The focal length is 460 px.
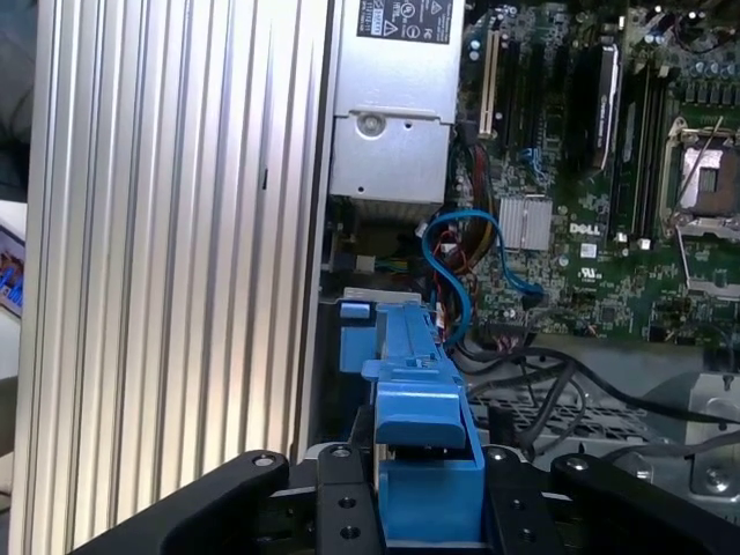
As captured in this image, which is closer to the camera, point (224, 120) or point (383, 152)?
point (383, 152)

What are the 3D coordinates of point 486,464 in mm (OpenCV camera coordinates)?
(29, 45, 113)

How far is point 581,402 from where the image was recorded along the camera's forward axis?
40.5cm

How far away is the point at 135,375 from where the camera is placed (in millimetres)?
417

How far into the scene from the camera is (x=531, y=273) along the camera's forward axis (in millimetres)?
392

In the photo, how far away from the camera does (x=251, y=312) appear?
0.418 m

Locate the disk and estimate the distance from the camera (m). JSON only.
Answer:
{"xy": [417, 382], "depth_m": 0.120}

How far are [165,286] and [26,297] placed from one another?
0.442ft

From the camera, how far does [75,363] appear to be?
0.419m

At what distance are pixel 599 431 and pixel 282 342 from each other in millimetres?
267

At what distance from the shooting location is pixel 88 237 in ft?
1.372

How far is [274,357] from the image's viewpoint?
41.9 centimetres

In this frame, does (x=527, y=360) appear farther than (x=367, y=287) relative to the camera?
Yes

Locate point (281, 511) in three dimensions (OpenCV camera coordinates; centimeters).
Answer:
(-2.0, 5.3, 10.6)

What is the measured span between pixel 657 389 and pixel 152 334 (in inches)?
16.74

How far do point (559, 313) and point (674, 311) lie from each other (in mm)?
100

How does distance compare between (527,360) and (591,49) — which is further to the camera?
(527,360)

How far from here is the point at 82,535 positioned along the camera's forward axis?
1.386 feet
